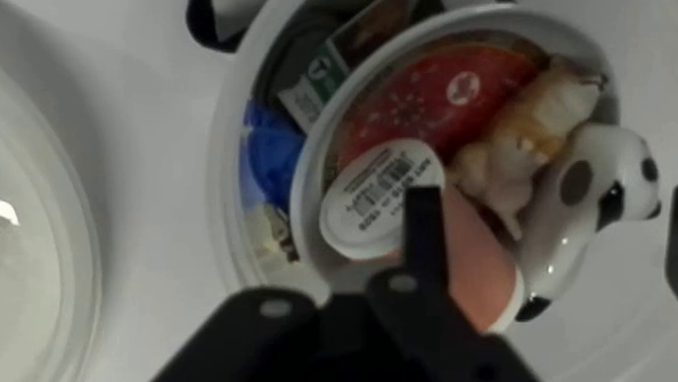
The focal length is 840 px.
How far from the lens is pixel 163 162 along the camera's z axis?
0.745 feet

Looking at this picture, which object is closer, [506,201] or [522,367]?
[522,367]

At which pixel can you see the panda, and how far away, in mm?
(582, 208), 179 mm

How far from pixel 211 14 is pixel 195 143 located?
3.5 cm

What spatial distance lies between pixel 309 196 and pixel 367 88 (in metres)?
0.027

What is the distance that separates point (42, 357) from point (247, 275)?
0.054 metres

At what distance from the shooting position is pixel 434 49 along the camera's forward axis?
0.591ft

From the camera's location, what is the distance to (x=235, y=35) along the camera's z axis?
21.8cm

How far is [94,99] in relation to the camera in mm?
219

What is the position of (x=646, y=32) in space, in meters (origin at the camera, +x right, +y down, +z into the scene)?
(0.093, -0.048, 0.243)

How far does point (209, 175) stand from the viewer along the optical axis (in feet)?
0.750

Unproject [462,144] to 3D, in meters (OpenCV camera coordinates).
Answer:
(0.028, -0.011, 0.189)

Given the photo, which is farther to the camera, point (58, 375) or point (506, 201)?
point (58, 375)

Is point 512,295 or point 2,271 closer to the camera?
point 512,295

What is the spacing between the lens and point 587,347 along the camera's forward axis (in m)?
0.271

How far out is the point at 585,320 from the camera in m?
0.268

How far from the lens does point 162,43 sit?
218mm

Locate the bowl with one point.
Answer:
[572,40]

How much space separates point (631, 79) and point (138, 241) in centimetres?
15.0
